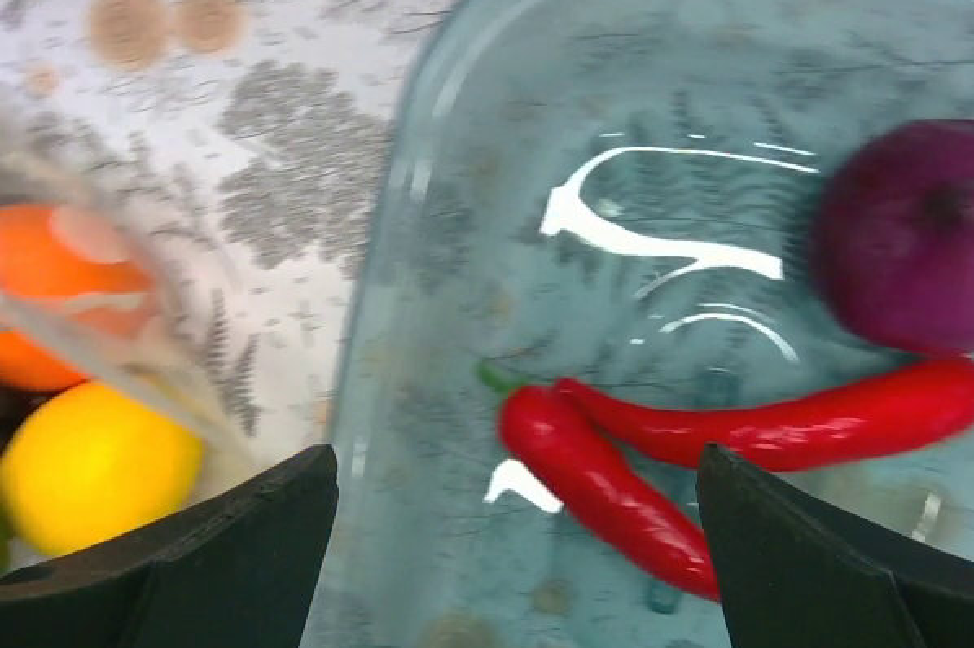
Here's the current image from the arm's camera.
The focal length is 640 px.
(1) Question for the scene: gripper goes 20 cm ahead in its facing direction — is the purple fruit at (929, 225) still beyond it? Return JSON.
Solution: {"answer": false}
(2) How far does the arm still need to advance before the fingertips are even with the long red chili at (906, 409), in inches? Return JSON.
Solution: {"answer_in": 2.1}
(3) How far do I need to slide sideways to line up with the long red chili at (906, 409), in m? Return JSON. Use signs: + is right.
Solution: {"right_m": 0.134}
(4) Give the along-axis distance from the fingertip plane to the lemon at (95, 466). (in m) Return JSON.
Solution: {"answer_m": 0.049}
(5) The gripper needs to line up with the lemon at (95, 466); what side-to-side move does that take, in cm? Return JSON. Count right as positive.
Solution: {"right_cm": -16.3}
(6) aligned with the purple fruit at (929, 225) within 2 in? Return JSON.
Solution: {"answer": false}
